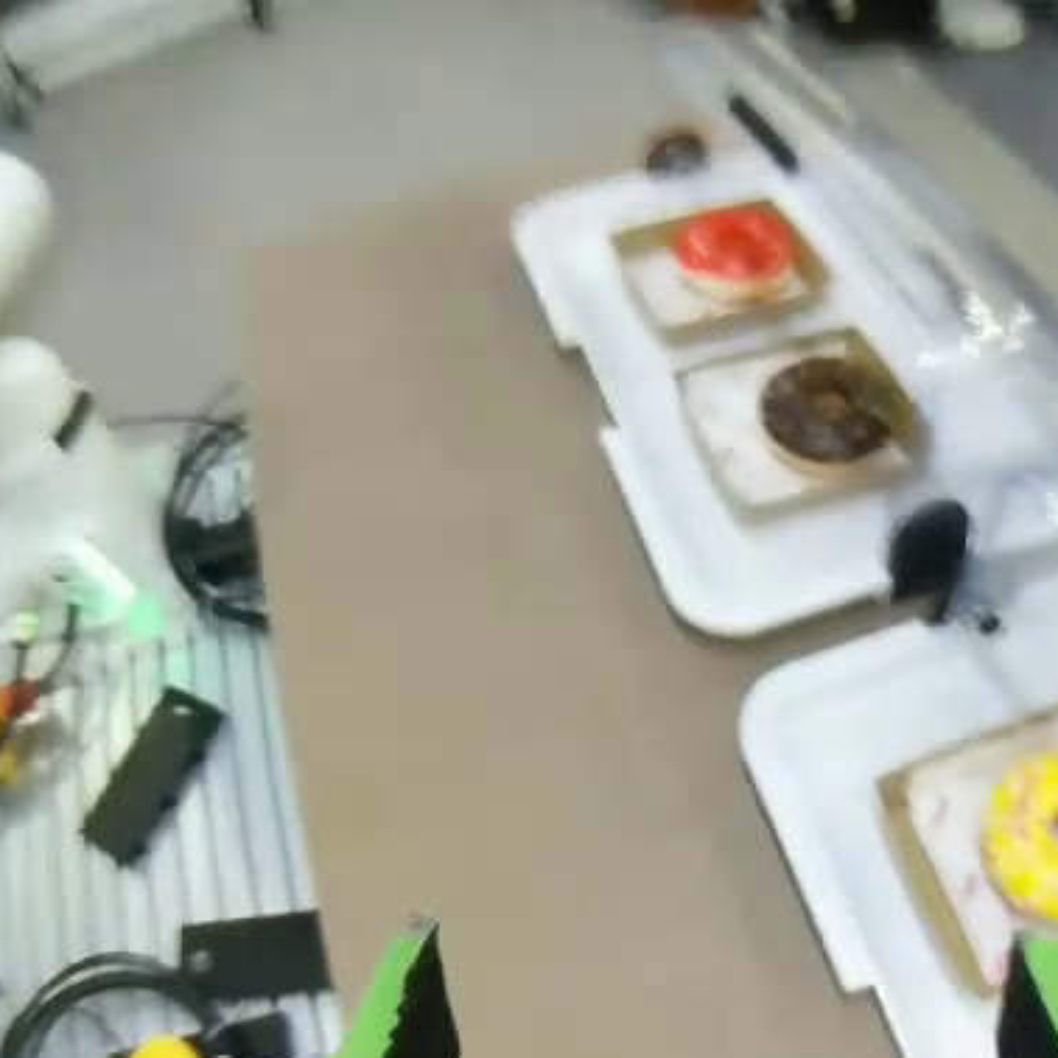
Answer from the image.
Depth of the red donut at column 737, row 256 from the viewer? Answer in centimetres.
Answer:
about 73.3 cm
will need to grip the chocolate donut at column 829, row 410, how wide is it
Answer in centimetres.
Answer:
about 9.4 cm
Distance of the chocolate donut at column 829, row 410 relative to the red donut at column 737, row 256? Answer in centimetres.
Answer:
about 17.3 cm
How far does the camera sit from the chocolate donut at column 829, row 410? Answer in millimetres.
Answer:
about 655 mm
